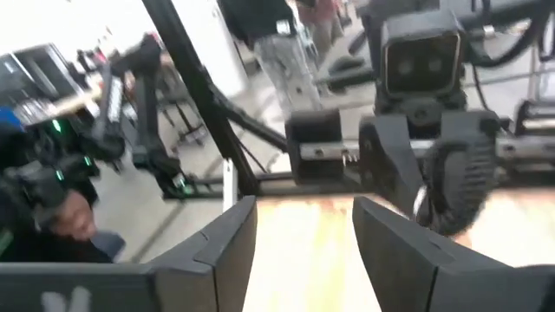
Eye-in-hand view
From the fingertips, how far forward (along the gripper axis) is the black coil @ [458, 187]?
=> 17 mm.
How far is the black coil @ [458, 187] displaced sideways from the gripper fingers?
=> 70 mm right, approximately.
